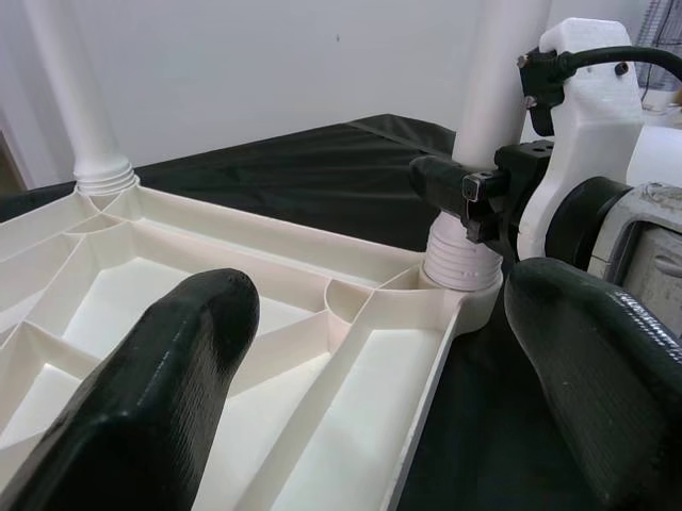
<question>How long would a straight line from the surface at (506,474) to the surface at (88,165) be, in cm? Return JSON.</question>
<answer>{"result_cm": 38.4}</answer>
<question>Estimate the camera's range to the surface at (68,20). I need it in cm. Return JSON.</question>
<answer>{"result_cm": 32.4}</answer>
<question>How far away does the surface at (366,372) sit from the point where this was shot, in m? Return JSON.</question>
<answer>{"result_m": 0.250}</answer>
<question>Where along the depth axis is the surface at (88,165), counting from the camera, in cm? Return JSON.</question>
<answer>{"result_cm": 37.0}</answer>
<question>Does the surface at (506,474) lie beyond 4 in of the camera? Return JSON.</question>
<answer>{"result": true}</answer>
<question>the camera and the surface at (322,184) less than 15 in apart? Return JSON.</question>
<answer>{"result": false}</answer>
